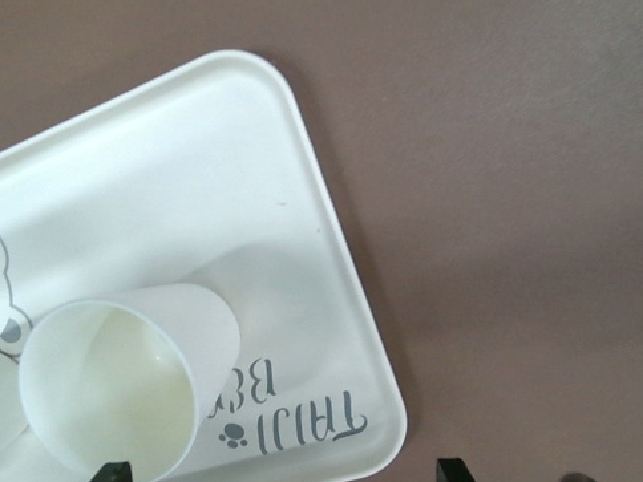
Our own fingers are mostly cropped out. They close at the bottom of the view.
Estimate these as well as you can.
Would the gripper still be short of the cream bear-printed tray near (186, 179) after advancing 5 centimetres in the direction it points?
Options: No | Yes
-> Yes
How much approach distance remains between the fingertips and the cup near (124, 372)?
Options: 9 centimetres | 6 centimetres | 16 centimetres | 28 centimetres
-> 9 centimetres
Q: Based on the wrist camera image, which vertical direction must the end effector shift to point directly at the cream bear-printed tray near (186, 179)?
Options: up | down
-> up
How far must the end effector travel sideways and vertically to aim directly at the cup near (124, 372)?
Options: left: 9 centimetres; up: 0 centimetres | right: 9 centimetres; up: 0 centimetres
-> left: 9 centimetres; up: 0 centimetres
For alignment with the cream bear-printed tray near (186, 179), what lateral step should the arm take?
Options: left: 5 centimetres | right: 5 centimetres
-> left: 5 centimetres
